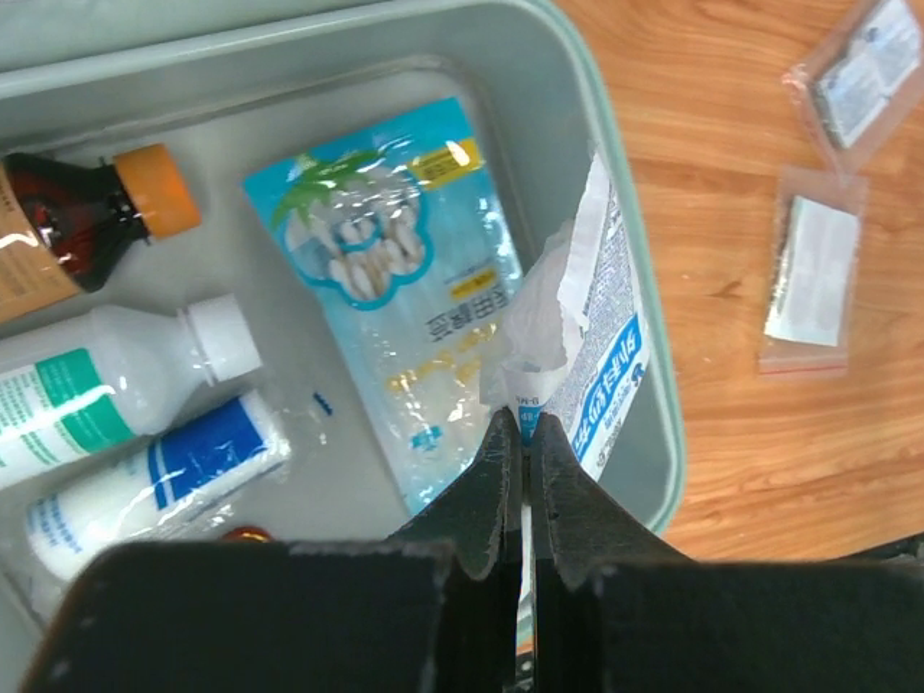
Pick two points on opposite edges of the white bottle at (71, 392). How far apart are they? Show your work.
True size ≈ 4.1 cm
Edges: (46, 327), (94, 452)
Apparent size = √((94 - 46)² + (452 - 327)²) = 134 px
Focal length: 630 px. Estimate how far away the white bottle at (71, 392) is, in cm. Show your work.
Distance = focal length × true size / apparent size = 630 × 4.1 / 134 = 19.3 cm
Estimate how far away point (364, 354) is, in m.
0.248
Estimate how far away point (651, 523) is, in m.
0.266
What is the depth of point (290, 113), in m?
0.240
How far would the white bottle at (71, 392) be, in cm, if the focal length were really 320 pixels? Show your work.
Distance = focal length × true size / apparent size = 320 × 4.1 / 134 = 9.8 cm
